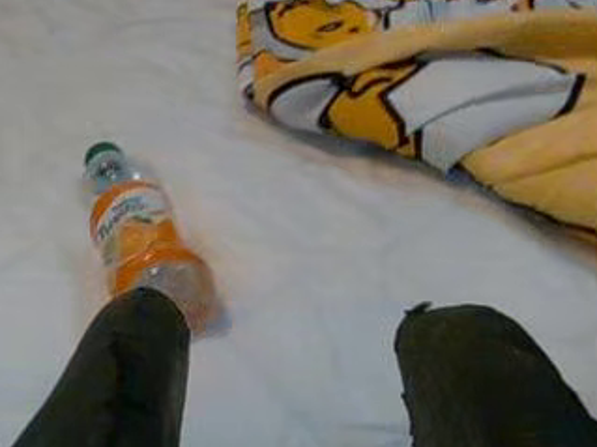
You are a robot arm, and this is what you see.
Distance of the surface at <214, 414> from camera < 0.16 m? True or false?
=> False
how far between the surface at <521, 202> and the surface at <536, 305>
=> Around 0.076 m
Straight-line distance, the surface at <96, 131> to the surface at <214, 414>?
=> Around 0.327 m
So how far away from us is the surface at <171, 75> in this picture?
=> Around 0.719 m
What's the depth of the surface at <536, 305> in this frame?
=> Around 0.426 m
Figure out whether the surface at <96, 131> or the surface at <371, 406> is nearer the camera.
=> The surface at <371, 406>
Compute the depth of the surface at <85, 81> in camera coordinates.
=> Around 0.726 m
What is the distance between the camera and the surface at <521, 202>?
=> Around 0.477 m
